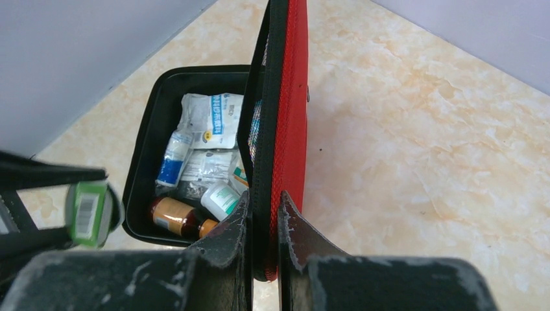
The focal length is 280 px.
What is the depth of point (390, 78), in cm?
46.0
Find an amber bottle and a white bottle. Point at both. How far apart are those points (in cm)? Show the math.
Amber bottle: at (176, 216), depth ≈ 38.0 cm
White bottle: at (220, 197), depth ≈ 37.9 cm
Gap in the image plane ≈ 6.6 cm
Depth gap = 38.0 - 37.9 = 0.1 cm
Distance = √(gap in the image plane² + depth gap²) = √(6.6² + 0.1²) = 6.6 cm
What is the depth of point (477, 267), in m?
0.352
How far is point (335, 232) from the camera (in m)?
0.392
